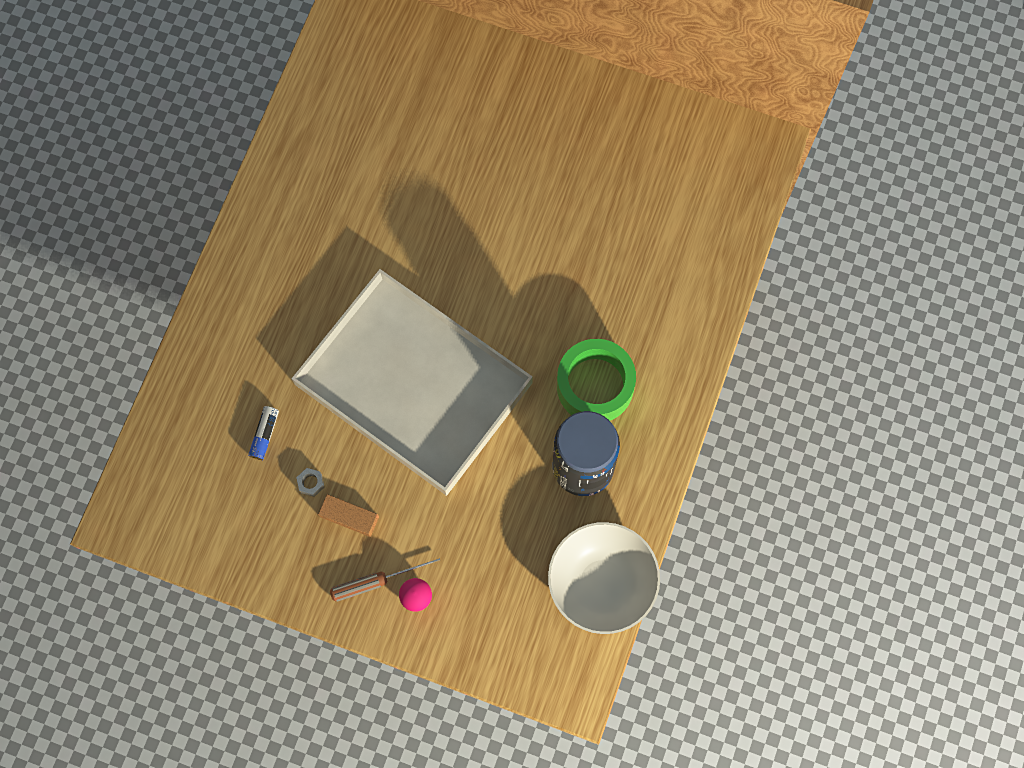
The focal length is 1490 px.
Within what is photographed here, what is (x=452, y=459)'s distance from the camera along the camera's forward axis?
78.46 inches

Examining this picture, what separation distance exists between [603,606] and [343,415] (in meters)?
0.424

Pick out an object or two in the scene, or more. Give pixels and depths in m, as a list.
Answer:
- battery [263, 433]: 1.987 m
- bowl [604, 578]: 1.947 m

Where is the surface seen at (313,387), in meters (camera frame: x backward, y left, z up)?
(-2.022, 0.269, -0.005)

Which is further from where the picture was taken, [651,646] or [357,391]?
[651,646]

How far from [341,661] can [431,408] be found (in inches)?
27.57

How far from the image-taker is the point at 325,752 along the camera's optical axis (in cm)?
248.9

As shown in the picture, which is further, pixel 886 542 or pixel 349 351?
pixel 886 542

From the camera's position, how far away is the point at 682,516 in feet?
8.491

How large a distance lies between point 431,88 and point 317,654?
3.242 ft

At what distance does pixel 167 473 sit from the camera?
199.5cm

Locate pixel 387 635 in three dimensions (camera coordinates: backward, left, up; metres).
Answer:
(-1.935, 0.161, -0.326)

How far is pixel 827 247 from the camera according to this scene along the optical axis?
8.913ft

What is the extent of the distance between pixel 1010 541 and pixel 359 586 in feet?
4.042

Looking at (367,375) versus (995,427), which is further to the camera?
(995,427)

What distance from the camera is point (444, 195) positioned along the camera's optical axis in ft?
6.881

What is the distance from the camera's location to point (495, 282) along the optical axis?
2062 mm

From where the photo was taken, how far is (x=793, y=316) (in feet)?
8.801
